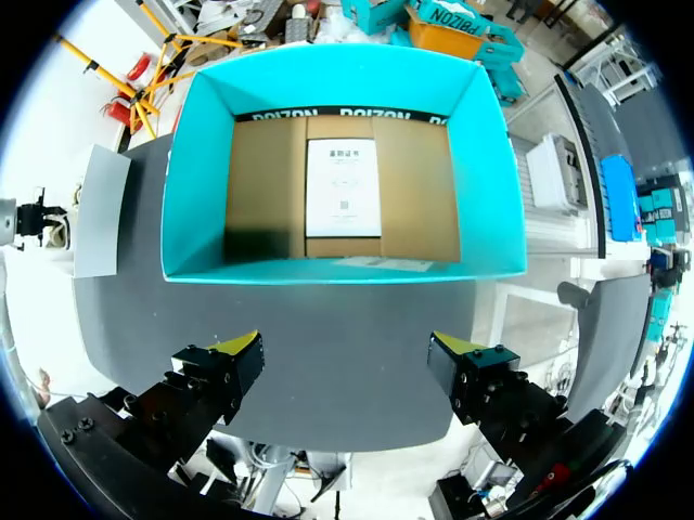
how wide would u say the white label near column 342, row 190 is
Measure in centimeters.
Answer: 11.4 centimetres
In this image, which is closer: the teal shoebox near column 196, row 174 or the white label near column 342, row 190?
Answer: the teal shoebox
